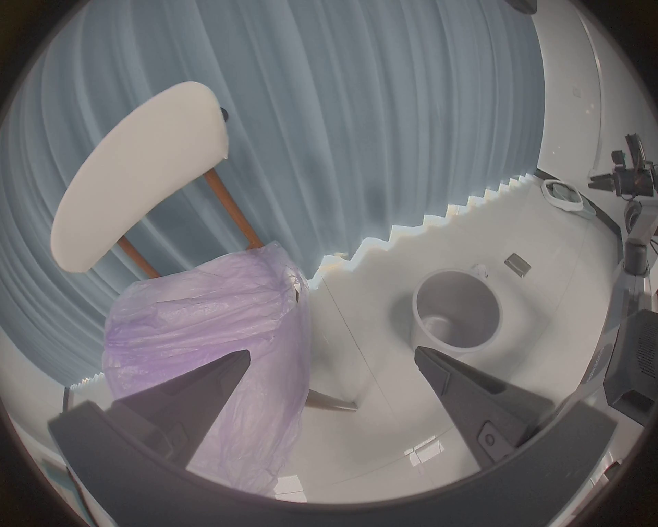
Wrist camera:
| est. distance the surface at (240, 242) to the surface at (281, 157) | 312 millimeters. |
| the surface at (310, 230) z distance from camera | 738 millimeters. |
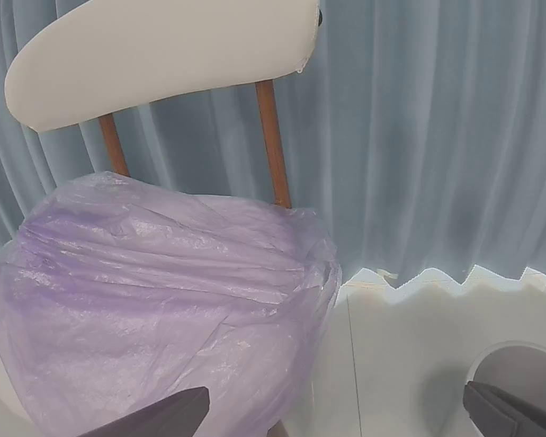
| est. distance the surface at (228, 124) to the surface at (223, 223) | 327 millimeters. |
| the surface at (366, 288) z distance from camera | 821 millimeters. |
